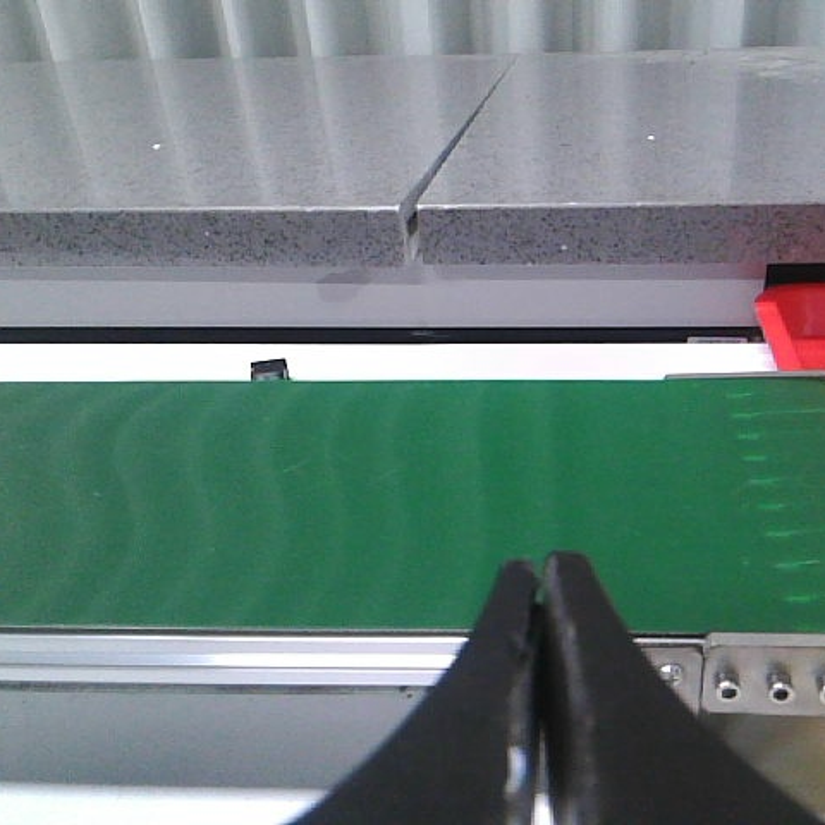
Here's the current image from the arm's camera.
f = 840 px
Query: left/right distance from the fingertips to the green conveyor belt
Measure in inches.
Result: I need to move sideways to line up with the green conveyor belt, and the move is 2.4 inches to the right.
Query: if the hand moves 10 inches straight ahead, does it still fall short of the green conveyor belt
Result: nope
